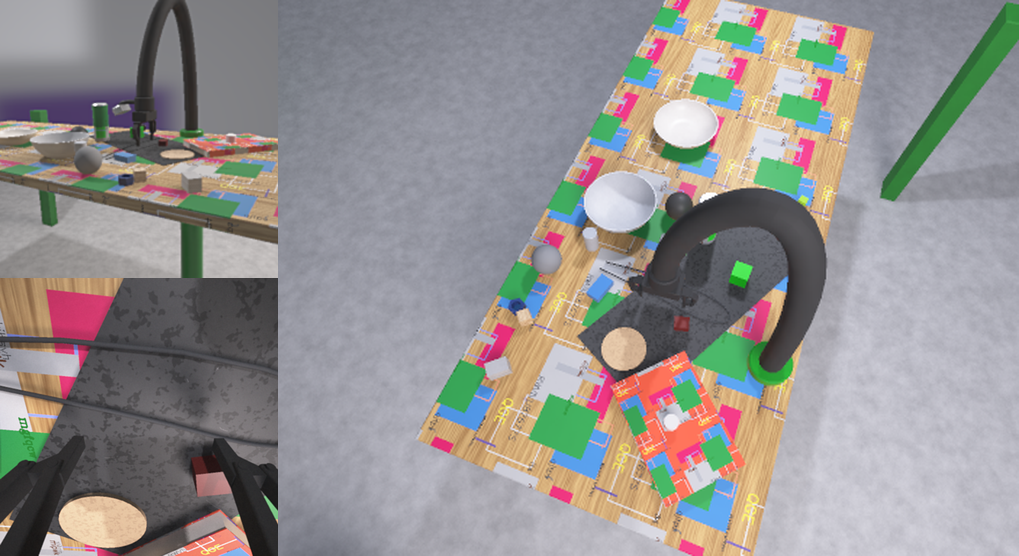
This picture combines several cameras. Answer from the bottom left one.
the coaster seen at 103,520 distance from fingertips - 0.12 metres
